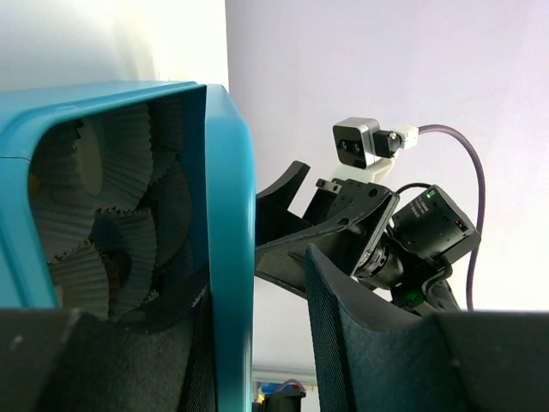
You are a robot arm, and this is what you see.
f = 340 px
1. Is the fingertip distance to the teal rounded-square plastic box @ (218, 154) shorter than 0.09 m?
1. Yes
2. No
1
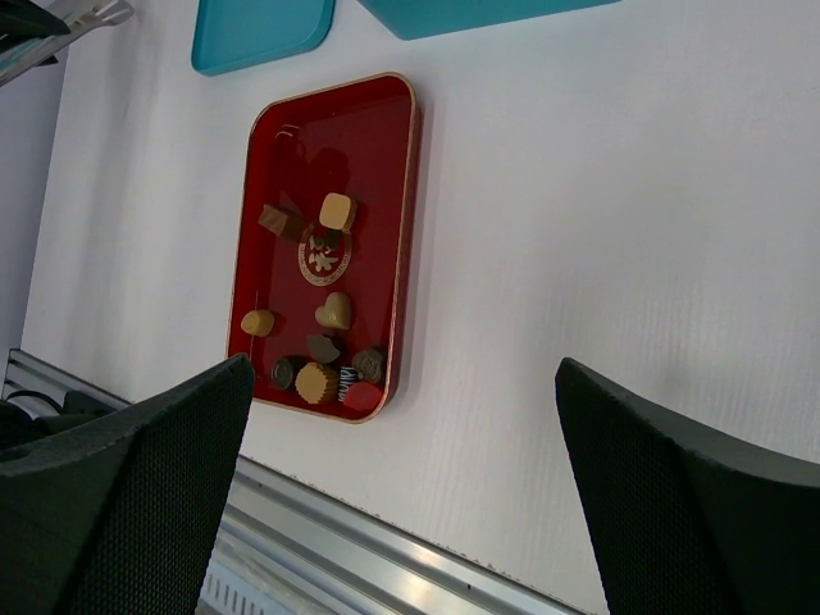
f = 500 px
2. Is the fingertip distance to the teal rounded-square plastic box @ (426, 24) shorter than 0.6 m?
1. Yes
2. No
1
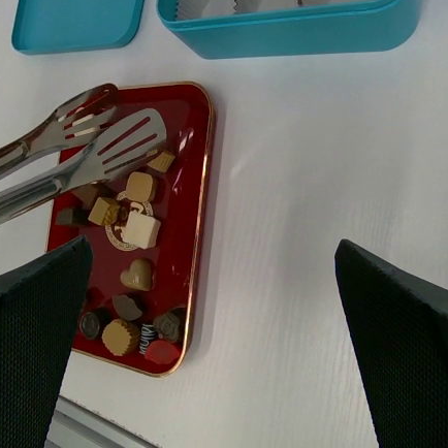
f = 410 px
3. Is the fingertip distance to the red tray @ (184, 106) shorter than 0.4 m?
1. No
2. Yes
2
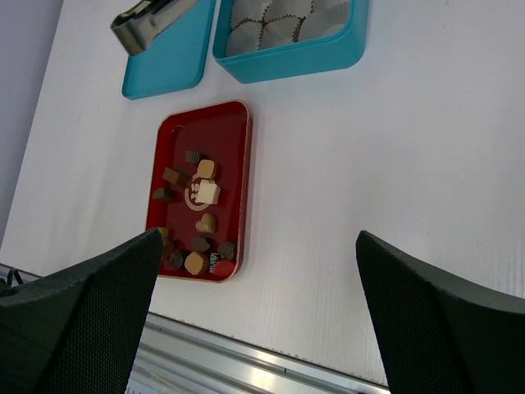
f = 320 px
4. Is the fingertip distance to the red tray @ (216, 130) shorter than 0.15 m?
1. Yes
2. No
2
